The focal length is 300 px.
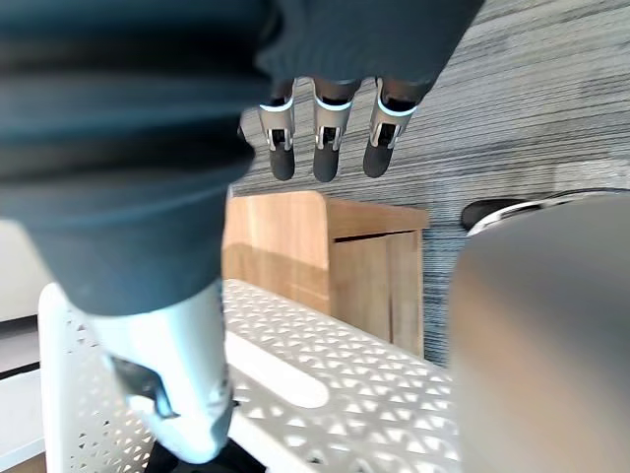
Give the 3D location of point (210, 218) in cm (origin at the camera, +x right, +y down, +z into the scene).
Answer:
(-2.1, -0.6, 6.4)

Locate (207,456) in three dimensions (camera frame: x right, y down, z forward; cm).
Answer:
(-3.3, 7.0, 10.0)

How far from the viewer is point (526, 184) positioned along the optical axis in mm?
565

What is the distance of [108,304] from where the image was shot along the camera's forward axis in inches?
2.48

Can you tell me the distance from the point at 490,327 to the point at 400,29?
129mm

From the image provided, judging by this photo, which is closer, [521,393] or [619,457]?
[619,457]

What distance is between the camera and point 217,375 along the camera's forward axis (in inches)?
3.24

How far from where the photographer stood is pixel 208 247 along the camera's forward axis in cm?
6.7

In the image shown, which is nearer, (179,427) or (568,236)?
(179,427)

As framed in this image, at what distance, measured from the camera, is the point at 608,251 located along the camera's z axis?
14.4cm

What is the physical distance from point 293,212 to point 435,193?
0.482 m

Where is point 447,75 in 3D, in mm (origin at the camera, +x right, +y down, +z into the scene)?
(292, -359, 618)

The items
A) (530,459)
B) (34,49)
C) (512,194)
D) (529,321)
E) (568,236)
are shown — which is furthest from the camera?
(512,194)

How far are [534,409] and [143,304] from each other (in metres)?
0.129

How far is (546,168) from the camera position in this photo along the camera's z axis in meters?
0.546

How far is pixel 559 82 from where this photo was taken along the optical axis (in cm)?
52.4

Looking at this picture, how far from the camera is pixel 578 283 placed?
0.135 metres

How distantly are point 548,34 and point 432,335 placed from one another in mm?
622

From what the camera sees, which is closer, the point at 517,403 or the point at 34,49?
the point at 34,49

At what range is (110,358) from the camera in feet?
0.239

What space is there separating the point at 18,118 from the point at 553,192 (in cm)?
70.9

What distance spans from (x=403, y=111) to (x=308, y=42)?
0.088 m

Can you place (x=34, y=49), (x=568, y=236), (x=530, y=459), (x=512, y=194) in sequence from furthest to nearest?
1. (x=512, y=194)
2. (x=568, y=236)
3. (x=530, y=459)
4. (x=34, y=49)
